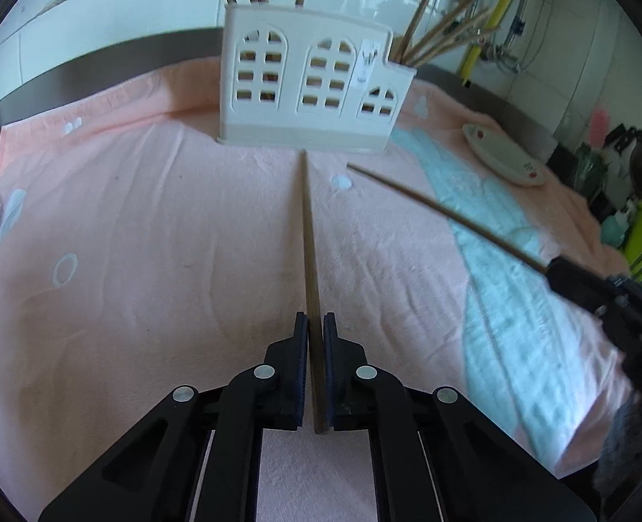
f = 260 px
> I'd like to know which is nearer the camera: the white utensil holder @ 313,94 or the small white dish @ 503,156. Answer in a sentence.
That's the white utensil holder.
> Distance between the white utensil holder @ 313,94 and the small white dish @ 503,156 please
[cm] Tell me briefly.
Just about 41.6 cm.
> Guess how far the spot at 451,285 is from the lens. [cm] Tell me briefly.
Looks like 17.8 cm.
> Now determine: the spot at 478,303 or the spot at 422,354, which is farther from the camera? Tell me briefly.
Probably the spot at 478,303.
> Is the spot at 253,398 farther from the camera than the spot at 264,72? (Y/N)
N
